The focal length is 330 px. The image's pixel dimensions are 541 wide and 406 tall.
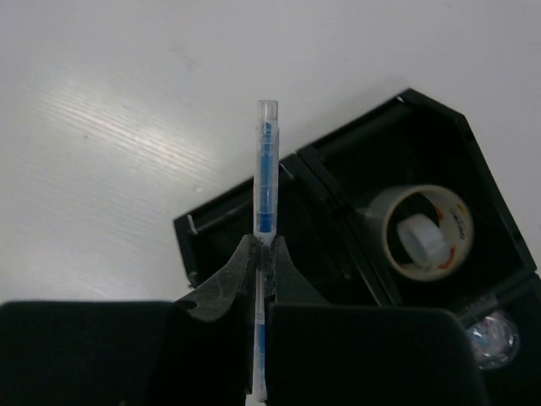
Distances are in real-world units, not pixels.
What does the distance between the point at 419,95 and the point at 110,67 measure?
0.905 feet

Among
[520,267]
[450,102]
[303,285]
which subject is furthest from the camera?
[450,102]

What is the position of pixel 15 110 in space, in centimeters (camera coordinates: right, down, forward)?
(-23.0, -7.9, 28.8)

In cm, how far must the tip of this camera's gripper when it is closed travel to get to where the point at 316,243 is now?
17.9

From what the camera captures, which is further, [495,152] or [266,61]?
[495,152]

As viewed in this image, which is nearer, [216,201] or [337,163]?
[216,201]

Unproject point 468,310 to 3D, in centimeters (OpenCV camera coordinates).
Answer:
(15.0, 8.7, 25.8)

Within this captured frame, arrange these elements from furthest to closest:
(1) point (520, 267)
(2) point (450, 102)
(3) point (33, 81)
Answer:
(2) point (450, 102) → (3) point (33, 81) → (1) point (520, 267)

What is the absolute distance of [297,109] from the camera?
12.46 inches

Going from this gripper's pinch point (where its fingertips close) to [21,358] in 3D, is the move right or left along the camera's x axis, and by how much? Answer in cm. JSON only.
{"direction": "left", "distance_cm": 1.8}

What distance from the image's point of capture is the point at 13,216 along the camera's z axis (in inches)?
11.46

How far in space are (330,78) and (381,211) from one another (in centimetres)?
13.7

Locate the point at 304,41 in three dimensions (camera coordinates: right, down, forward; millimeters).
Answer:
(25, -151, 315)

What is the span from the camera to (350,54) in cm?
32.1

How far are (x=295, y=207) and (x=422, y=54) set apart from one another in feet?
0.655

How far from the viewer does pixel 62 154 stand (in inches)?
11.57

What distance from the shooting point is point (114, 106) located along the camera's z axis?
0.297 meters

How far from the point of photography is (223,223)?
27.4cm

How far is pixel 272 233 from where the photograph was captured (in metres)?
0.139

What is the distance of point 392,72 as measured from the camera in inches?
12.84

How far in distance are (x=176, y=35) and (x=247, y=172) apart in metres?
0.141

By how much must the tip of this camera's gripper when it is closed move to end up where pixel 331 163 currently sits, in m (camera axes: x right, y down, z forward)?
(0.052, -0.051, 0.136)

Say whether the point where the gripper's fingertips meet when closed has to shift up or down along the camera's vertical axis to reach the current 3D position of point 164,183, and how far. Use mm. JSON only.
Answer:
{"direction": "up", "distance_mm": 35}

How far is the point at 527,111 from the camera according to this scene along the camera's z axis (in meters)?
0.345

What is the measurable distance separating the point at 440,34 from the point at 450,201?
0.567 ft

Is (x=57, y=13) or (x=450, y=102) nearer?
(x=57, y=13)

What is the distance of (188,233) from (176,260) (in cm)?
5.8
